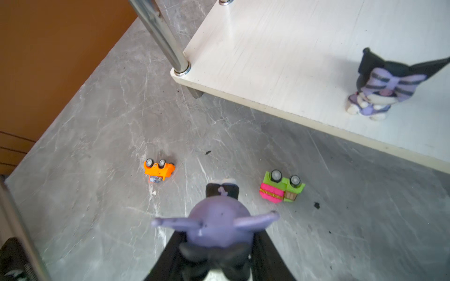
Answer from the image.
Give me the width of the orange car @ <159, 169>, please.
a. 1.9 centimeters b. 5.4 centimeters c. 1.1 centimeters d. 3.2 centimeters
d. 3.2 centimeters
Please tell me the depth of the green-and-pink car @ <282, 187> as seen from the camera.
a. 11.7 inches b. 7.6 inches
b. 7.6 inches
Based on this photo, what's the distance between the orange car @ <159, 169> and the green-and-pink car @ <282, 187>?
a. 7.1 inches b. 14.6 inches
a. 7.1 inches
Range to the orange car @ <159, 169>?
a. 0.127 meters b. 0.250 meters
b. 0.250 meters
